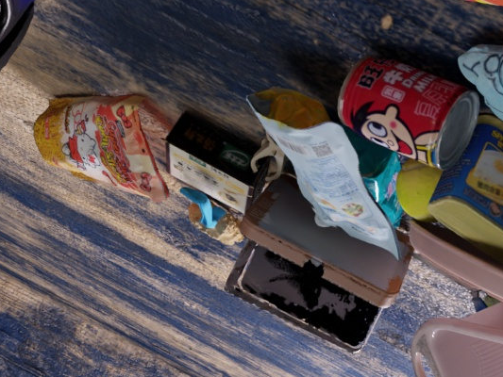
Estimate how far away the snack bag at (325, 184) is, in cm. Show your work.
Edge pixels: (250, 95), (401, 258)
Actual size ≈ 19.8 cm
Apparent size = √((401 − 250)² + (258 − 95)²) = 222 px
Focal length ≈ 870 px
Depth = focal length × actual size ÷ apparent size = 870 × 19.8 ÷ 222 = 77.6 cm
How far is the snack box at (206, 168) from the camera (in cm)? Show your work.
Edge pixels: (166, 138), (253, 181)
Actual size ≈ 11.1 cm
Apparent size = √((253 − 166)² + (181 − 138)²) = 97 px
Depth = focal length × actual size ÷ apparent size = 870 × 11.1 ÷ 97 = 99.6 cm
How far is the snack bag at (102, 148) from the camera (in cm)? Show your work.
Edge pixels: (38, 117), (165, 158)
Actual size ≈ 16.3 cm
Apparent size = √((165 − 38)² + (158 − 117)²) = 133 px
Depth = focal length × actual size ÷ apparent size = 870 × 16.3 ÷ 133 = 106.6 cm
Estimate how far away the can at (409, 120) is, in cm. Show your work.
Edge pixels: (342, 85), (471, 136)
Actual size ≈ 10.8 cm
Apparent size = √((471 − 342)² + (136 − 85)²) = 139 px
Depth = focal length × actual size ÷ apparent size = 870 × 10.8 ÷ 139 = 67.6 cm
